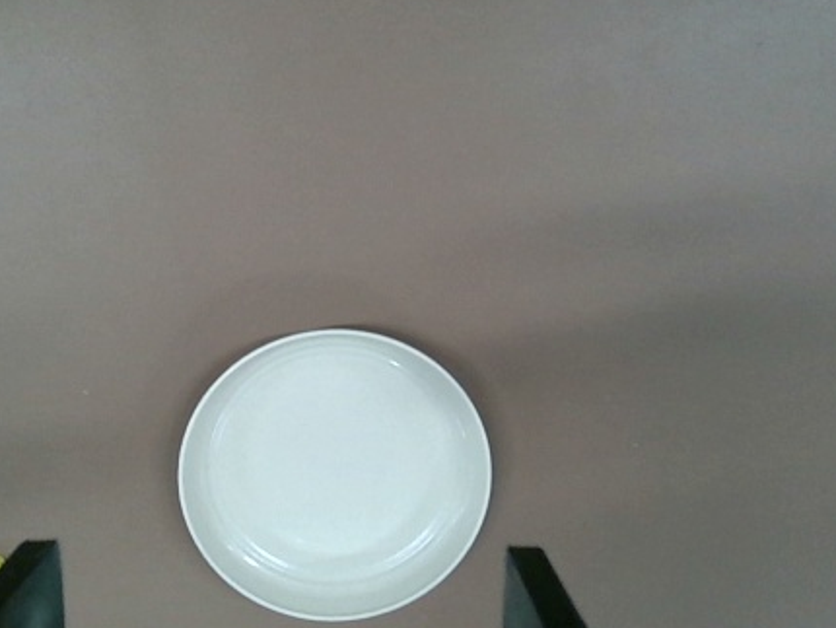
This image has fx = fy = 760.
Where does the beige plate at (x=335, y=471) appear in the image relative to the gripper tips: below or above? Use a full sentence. In the image, the beige plate at (x=335, y=471) is above the gripper tips.
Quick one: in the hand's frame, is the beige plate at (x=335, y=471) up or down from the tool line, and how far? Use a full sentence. The up/down move of the end effector in its own frame that lines it up with the beige plate at (x=335, y=471) is 4 in down.
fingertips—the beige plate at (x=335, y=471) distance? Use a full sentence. The distance separating the beige plate at (x=335, y=471) from the fingertips is 13 in.
